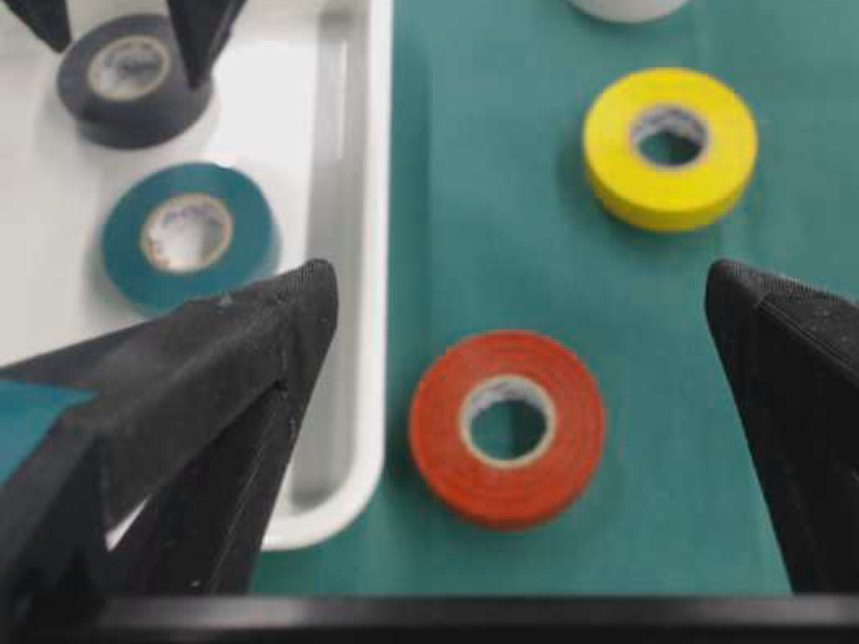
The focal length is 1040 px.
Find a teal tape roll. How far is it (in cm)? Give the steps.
Pixel: (190, 233)
Opposite edges: (106, 260), (267, 206)
Apparent size = sqrt((267 - 106)^2 + (260 - 206)^2) = 170 px
True size: about 6.9 cm
Depth = focal length * true size / apparent size = 1040 * 6.9 / 170 = 42.2 cm
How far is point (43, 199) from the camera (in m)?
0.468
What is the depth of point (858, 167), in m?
0.465
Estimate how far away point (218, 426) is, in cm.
11.9
